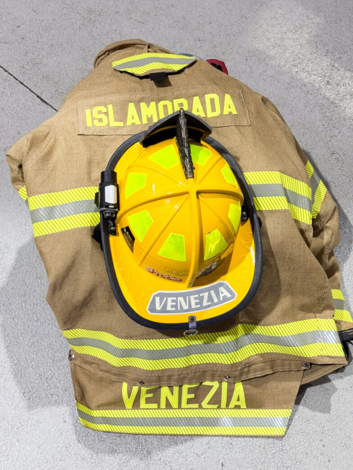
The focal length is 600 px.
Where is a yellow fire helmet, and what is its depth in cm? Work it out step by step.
Position in the image: (178, 227)
Edge pixels: (164, 118), (194, 332)
Apparent size = √((194 - 164)² + (332 - 118)²) = 216 px
Physical size ≈ 37.0 cm
Depth = focal length · physical size / apparent size = 600 · 37.0 / 216 = 102.8 cm
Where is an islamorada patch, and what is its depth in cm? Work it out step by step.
Position in the image: (157, 109)
Edge pixels: (76, 116), (245, 105)
Apparent size = √((245 - 76)² + (116 - 105)²) = 169 px
Physical size ≈ 33.0 cm
Depth = focal length · physical size / apparent size = 600 · 33.0 / 169 = 117.2 cm
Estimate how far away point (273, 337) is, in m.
1.211
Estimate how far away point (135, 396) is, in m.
1.220
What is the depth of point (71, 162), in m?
1.147
